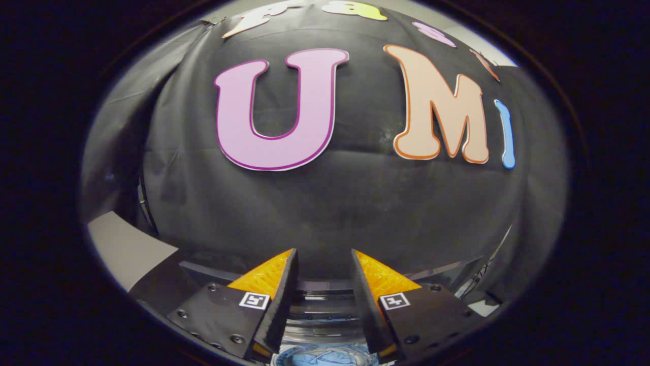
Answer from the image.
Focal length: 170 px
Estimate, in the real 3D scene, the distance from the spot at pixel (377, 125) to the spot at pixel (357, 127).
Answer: I'd say 3.6cm.
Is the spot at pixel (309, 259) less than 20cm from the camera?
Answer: No.
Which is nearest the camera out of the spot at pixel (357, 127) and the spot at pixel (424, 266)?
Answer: Should be the spot at pixel (357, 127).
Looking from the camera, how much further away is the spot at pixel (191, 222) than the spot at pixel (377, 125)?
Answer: The spot at pixel (191, 222) sits 7.2cm further back.
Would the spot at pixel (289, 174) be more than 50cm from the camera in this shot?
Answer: No.
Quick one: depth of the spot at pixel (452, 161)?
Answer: Somewhere near 26.8cm.
